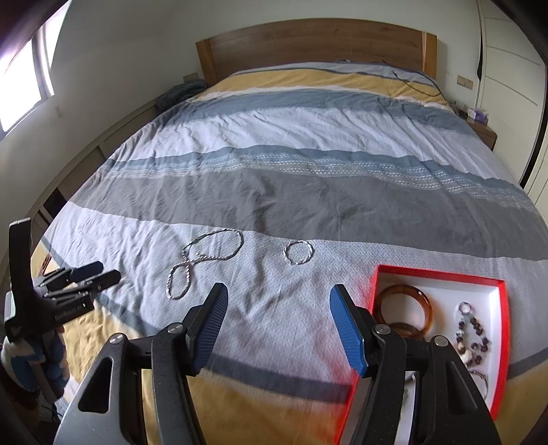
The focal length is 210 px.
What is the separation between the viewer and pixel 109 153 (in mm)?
1126

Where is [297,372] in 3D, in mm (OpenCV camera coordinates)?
(19, 148, 188)

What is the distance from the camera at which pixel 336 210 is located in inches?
12.66

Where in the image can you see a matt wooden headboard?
(315,45)

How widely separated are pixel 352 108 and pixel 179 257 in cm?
73.0

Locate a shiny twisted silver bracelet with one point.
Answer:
[299, 252]

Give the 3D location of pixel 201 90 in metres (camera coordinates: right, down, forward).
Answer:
(-0.658, -1.216, 1.410)

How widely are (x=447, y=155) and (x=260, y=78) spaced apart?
1099 millimetres

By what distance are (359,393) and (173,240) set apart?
34.8 centimetres

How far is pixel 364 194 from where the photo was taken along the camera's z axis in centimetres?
33.7

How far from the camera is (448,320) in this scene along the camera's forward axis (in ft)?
0.596

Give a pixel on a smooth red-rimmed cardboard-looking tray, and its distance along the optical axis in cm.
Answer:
[442,276], 19.2 cm

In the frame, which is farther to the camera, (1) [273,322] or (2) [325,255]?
(2) [325,255]

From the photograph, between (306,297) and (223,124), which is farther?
(223,124)

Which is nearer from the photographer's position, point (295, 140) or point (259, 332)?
point (259, 332)

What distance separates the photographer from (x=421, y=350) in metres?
0.065

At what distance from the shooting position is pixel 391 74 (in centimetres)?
85.8

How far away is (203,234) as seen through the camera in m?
0.327

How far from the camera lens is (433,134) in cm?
50.2

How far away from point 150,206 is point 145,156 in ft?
1.171

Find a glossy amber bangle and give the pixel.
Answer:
[406,305]
